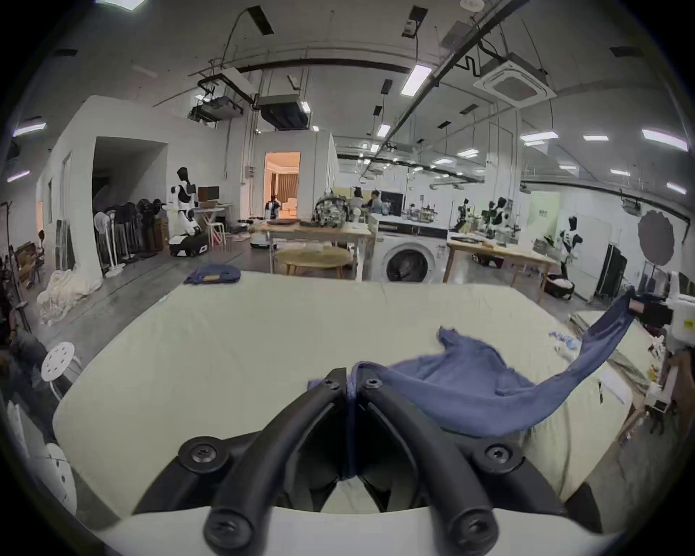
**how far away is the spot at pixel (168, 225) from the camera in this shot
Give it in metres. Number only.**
3.27

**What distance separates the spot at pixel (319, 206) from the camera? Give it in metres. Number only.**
1.64

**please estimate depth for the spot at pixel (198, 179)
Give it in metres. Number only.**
3.93

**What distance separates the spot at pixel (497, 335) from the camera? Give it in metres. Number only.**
0.66

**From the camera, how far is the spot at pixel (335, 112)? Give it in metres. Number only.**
7.06

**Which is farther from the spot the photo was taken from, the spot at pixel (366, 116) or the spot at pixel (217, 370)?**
spot at pixel (366, 116)

